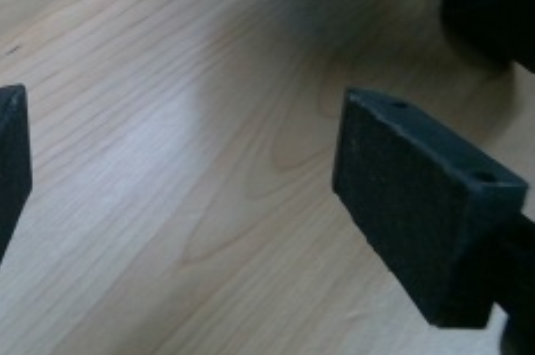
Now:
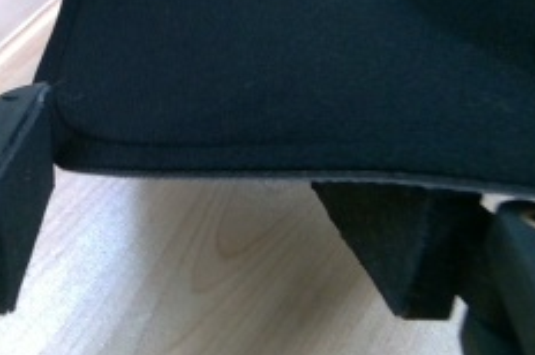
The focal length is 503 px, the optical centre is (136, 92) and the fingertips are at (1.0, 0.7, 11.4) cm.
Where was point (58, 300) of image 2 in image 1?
[104, 190]
